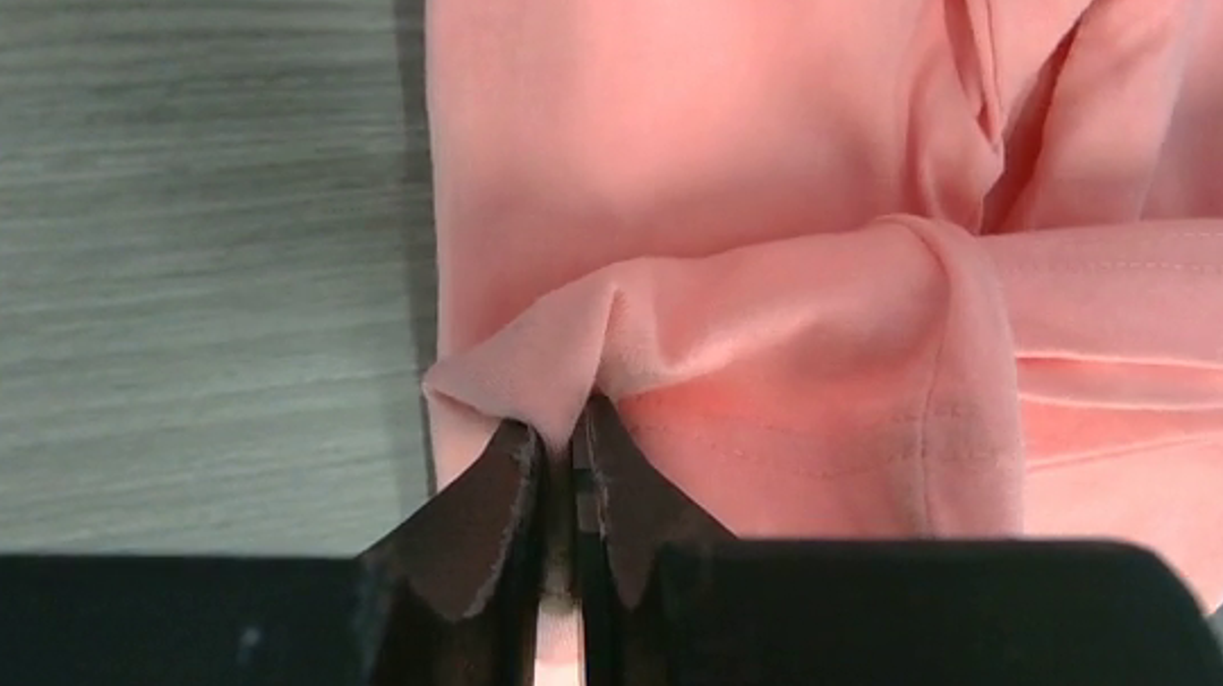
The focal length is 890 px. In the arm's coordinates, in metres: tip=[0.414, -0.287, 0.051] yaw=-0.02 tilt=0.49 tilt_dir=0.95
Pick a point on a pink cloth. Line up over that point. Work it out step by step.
Pink cloth: pixel (870, 71)
Where the gripper would land: (516, 308)
Gap right in the image ≈ 0.063 m
Gap up in the image ≈ 0.047 m
Image right, in the arm's axes = (cos(yaw), sin(yaw)) = (cos(-0.02), sin(-0.02)) = (1.000, -0.020)
Image up, in the arm's axes = (-sin(yaw), cos(yaw)) = (0.020, 1.000)
Move = gap right * image right + gap up * image up = 0.063 * (1.000, -0.020) + 0.047 * (0.020, 1.000) = (0.064, 0.046) m
New position = tip + move = (0.414, -0.287) + (0.064, 0.046) = (0.478, -0.241) m
Distance to move = sqrt(0.064^2 + 0.046^2) = 0.079 m
Lined up before moving (within 0.02 m)? 0.079 >= 0.02, so no
